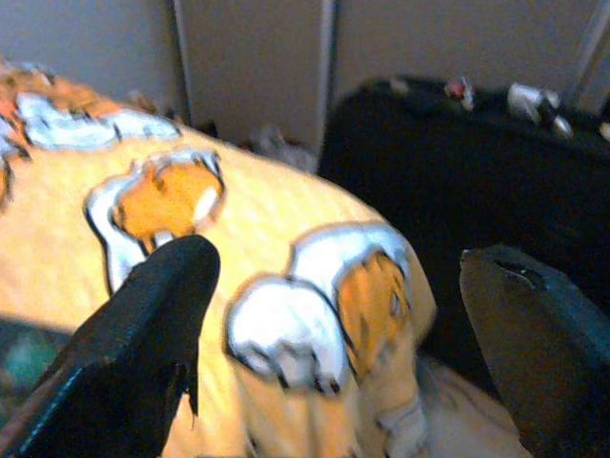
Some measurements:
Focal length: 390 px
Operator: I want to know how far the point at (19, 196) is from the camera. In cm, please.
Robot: Depth: 35.2 cm.
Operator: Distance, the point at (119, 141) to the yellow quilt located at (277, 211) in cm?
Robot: Looks like 22.3 cm.
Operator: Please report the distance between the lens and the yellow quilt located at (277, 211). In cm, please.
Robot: The camera is 33.4 cm from the yellow quilt located at (277, 211).
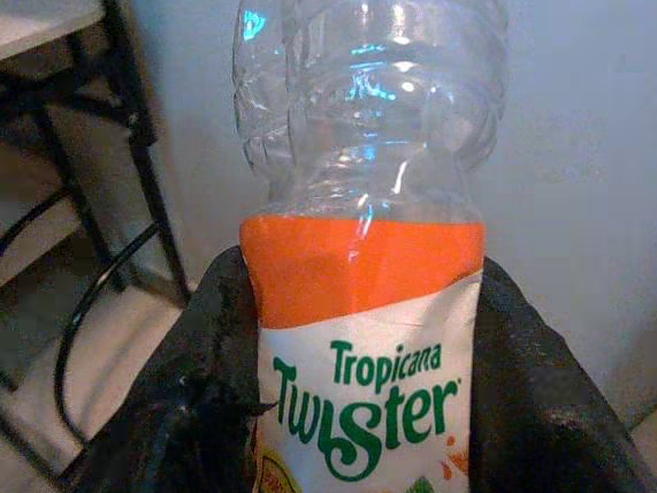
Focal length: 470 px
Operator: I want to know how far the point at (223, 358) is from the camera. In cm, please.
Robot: Depth: 6.2 cm.
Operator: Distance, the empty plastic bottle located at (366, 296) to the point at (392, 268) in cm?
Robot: Looks like 0.5 cm.
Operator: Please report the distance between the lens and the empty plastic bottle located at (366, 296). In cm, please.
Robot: The camera is 6.2 cm from the empty plastic bottle located at (366, 296).
